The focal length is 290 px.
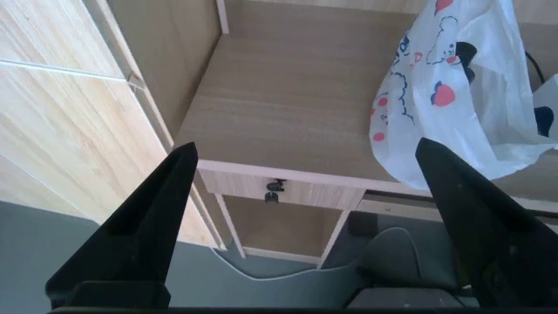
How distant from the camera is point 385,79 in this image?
0.48 metres

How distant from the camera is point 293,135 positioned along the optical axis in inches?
18.71

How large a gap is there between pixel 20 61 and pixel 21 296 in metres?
1.01

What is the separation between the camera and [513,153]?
0.36 meters

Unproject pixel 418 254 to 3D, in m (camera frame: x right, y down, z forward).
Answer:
(0.525, 0.338, 1.068)

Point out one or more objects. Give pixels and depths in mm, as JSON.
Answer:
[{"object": "bag", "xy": [453, 87], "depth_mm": 341}, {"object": "lock", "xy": [275, 187], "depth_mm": 481}]

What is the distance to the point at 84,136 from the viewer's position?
0.54 meters

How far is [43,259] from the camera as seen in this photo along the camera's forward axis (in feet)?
3.55

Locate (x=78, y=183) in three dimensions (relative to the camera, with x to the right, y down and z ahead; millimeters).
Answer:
(-512, 53, 753)

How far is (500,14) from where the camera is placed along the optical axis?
0.44 meters

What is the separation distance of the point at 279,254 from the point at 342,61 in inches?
26.11

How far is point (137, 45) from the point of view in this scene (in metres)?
0.38

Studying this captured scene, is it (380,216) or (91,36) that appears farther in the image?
(380,216)

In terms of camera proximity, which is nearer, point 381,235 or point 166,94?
point 166,94

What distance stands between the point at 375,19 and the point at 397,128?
39.5cm

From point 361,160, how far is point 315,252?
0.60 metres

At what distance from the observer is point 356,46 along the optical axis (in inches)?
24.17

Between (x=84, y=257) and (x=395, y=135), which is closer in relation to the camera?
(x=84, y=257)
